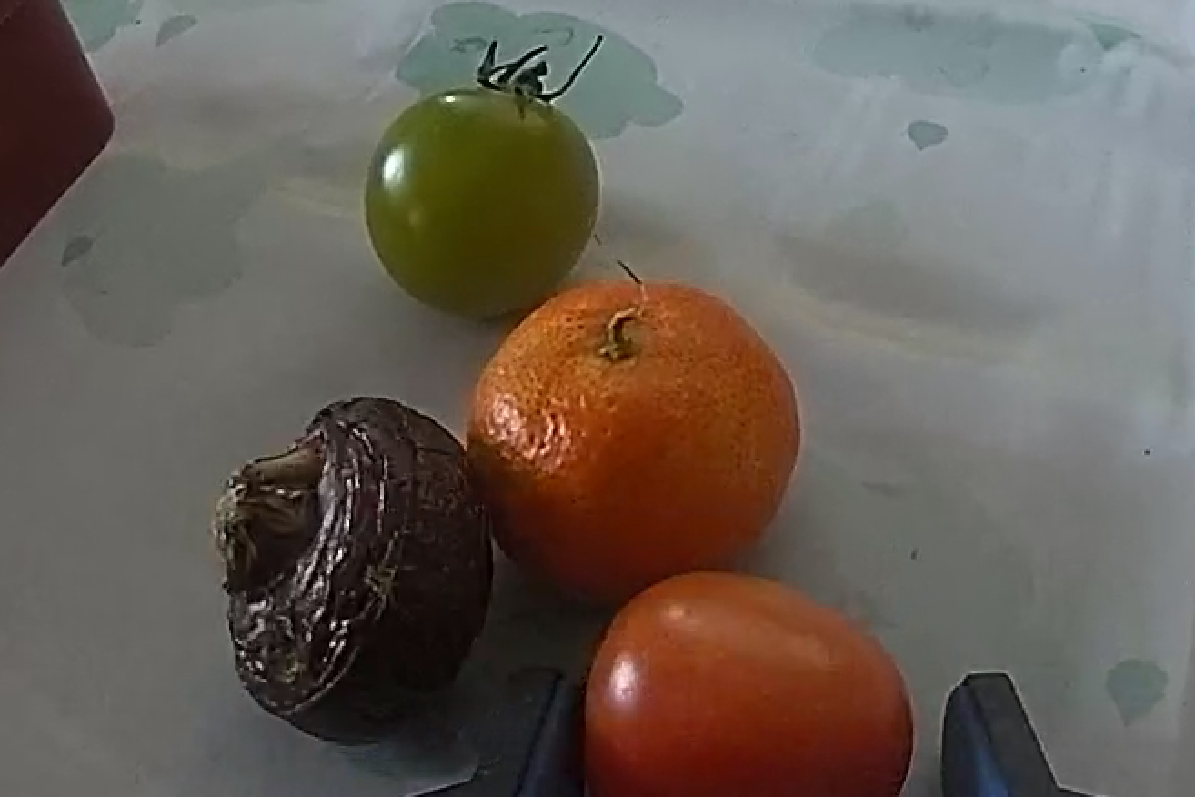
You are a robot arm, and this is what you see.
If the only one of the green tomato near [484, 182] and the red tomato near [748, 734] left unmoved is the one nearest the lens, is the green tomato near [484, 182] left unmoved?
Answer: No
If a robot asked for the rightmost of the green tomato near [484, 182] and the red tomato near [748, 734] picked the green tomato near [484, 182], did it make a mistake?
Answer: Yes
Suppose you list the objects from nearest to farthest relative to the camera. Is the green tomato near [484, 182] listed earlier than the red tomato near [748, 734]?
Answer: No
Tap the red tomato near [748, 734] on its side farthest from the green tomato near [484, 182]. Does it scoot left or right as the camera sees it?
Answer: Left
